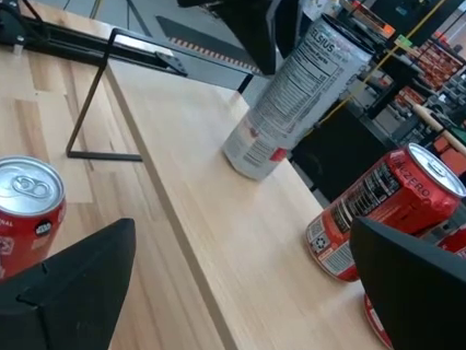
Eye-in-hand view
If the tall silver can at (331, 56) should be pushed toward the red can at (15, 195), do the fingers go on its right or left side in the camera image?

Right.

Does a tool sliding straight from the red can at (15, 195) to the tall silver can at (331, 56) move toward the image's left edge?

No.

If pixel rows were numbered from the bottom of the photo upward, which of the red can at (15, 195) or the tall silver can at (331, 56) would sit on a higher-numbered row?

The tall silver can.

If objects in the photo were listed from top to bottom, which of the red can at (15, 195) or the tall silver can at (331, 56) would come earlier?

The tall silver can.

